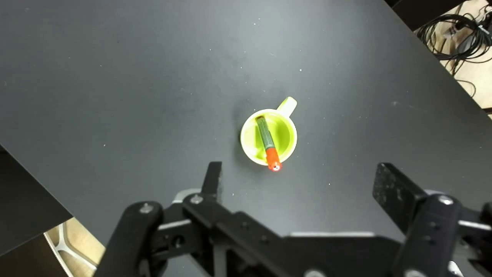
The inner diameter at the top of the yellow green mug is 0.08 metres.
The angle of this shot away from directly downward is 3°.
